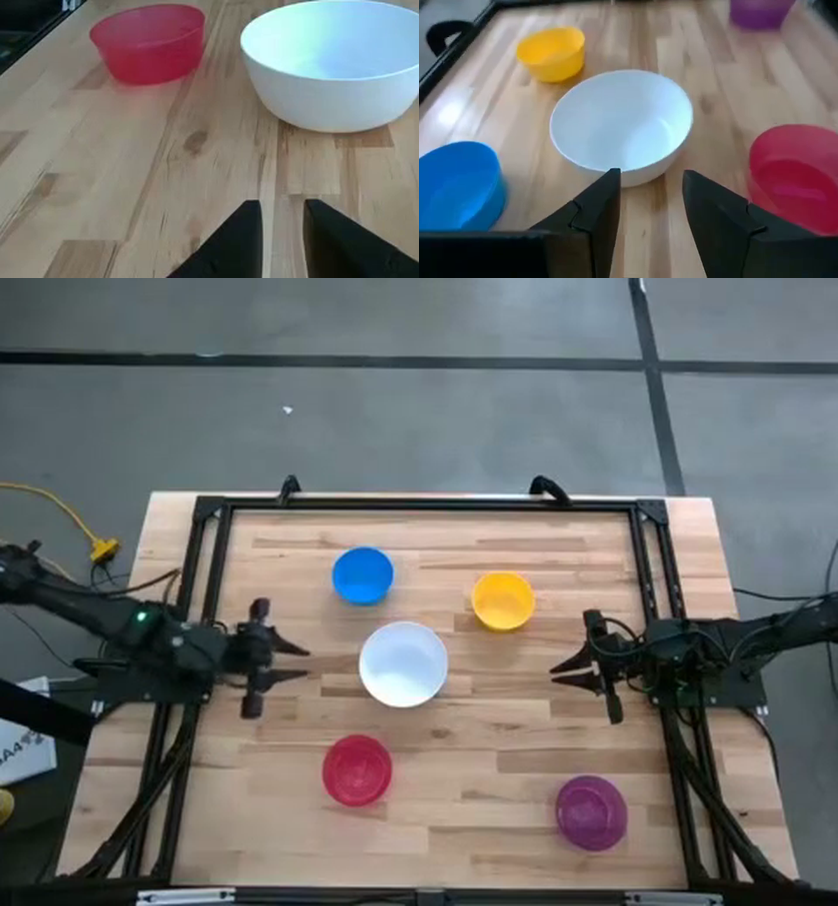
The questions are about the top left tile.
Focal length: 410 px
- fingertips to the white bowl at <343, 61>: 0.323m.
